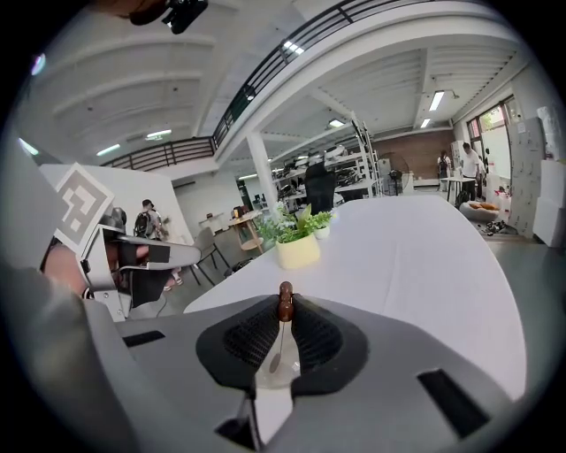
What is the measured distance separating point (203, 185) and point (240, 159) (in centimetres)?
213.6

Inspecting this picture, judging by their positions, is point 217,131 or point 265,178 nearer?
point 265,178

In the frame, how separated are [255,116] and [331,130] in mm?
1870

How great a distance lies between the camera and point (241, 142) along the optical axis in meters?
3.244

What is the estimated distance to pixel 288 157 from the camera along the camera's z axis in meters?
3.109

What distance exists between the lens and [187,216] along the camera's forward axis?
17.362 feet

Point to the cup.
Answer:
[288, 374]

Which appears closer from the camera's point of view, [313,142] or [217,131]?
[313,142]

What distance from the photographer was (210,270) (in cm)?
263.5

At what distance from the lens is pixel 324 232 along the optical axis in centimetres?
48.4

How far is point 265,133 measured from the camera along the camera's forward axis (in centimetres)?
374.4

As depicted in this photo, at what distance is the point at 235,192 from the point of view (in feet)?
22.281

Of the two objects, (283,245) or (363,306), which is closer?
(363,306)

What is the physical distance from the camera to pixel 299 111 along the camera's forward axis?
9.351 ft

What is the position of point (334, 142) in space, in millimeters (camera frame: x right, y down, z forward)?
(1048, -1787, 2430)

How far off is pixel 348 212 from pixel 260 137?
3303 mm

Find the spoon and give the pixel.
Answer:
(285, 304)

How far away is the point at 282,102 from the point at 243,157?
394.1 centimetres

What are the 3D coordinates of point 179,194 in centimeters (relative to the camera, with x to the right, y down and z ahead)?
(-464.6, -146.9, 493.5)
